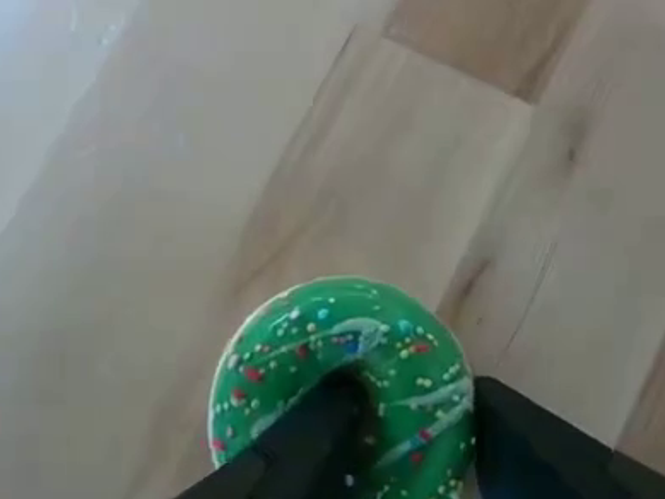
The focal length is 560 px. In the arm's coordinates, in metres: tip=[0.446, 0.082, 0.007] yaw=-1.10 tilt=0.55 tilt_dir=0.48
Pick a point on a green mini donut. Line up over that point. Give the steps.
Green mini donut: at (406, 376)
Going straight down, the gripper lands at: (422, 406)
Offset right in the picture ~ -0.005 m
Offset up in the picture ~ 0.004 m
Picture right, in the arm's axes = (cos(yaw), sin(yaw)) = (cos(-1.10), sin(-1.10)) = (0.454, -0.891)
Picture up, in the arm's axes = (-sin(yaw), cos(yaw)) = (0.891, 0.454)
Move = offset right * picture right + offset up * picture up = -0.005 * (0.454, -0.891) + 0.004 * (0.891, 0.454) = (0.001, 0.006) m
New position = tip + move = (0.446, 0.082) + (0.001, 0.006) = (0.447, 0.088) m
Distance to move = sqrt(0.001**2 + 0.006**2) = 0.006 m
Lined up to begin with (within 0.02 m)? 0.006 < 0.02, so yes
